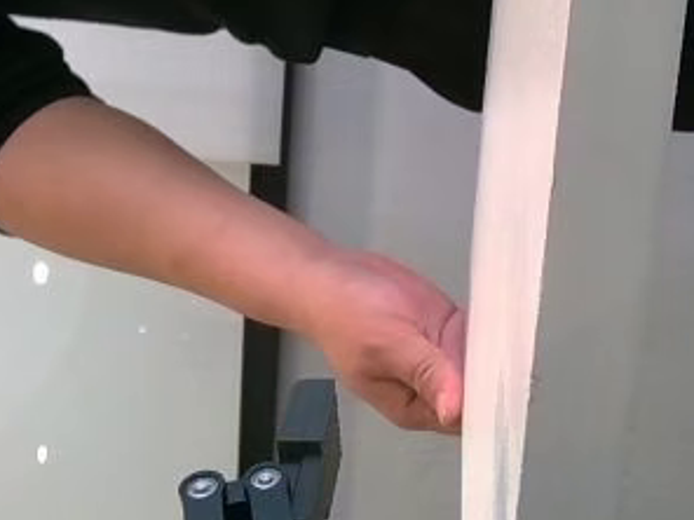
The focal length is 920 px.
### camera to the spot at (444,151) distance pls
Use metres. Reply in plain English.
I'd estimate 1.33 metres.

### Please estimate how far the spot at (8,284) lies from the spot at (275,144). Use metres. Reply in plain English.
Estimated: 0.45 metres.

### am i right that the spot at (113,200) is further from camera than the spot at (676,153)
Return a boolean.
False

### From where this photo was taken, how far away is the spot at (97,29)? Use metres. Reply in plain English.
It's about 1.29 metres away.

